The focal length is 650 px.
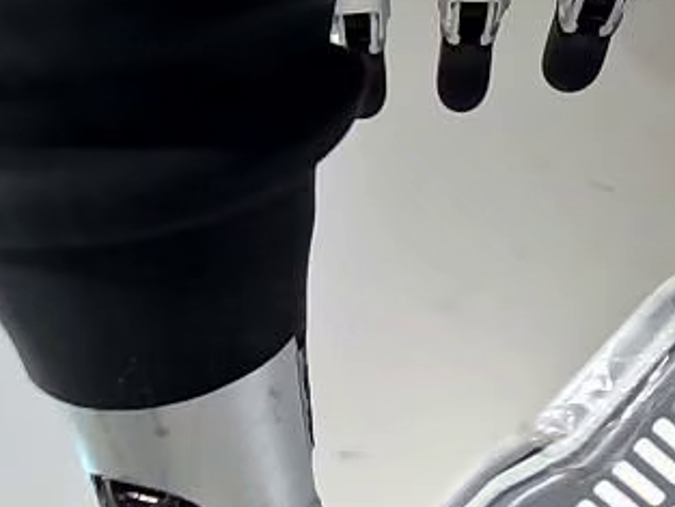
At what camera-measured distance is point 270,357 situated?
3.05 inches

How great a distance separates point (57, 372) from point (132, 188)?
2.5cm

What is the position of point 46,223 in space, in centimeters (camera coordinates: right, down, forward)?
(-2.7, -0.3, 6.2)

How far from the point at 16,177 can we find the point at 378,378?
25.58 inches

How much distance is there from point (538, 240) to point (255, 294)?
2.193ft

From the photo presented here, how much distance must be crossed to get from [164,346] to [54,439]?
68.0 centimetres

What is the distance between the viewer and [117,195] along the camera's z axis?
62mm

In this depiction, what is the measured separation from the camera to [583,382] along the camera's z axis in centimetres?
23.7

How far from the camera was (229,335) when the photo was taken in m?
0.07

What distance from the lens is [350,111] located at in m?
0.07

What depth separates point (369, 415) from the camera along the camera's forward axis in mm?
691

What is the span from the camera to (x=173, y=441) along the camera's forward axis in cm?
7.6

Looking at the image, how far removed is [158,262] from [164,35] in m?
0.02

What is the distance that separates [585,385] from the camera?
0.24 metres

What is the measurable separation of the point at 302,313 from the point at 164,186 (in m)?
0.03

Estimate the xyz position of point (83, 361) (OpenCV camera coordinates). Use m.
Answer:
(-0.027, 0.011, 0.071)

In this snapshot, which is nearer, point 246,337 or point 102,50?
point 102,50

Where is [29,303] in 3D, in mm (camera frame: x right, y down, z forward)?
(-33, 5, 70)

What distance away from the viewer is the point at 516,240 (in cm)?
69.9
